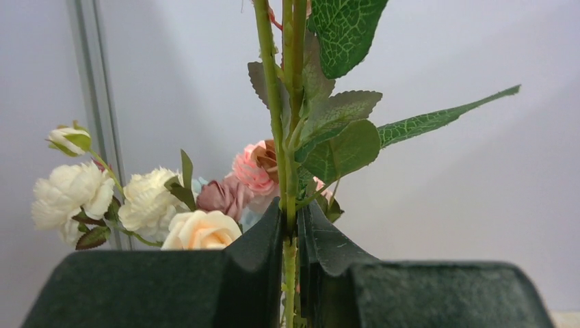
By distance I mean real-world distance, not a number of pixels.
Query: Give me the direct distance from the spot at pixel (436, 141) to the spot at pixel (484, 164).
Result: 11.7 centimeters
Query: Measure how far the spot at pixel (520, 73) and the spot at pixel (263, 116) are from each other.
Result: 47.1 centimeters
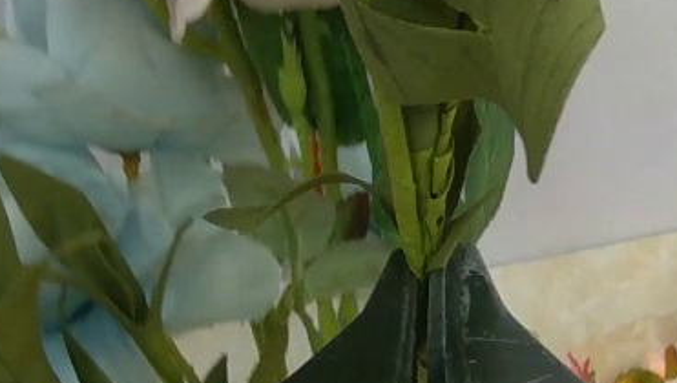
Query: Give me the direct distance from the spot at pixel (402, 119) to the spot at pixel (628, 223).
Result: 49.3 centimeters
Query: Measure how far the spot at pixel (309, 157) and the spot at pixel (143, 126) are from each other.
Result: 3.6 centimeters
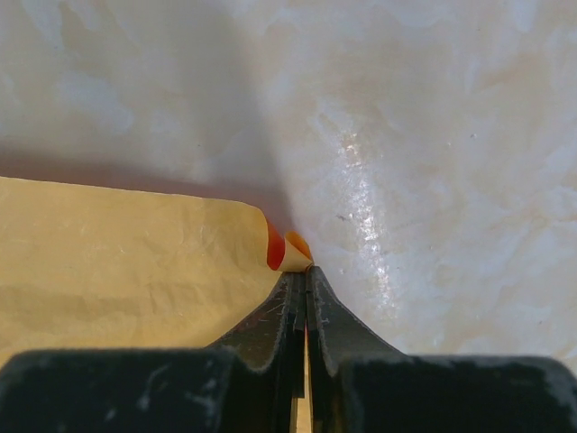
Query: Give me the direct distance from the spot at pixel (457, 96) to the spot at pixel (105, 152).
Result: 12.7 centimeters
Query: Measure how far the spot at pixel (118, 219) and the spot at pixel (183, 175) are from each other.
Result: 2.7 centimeters
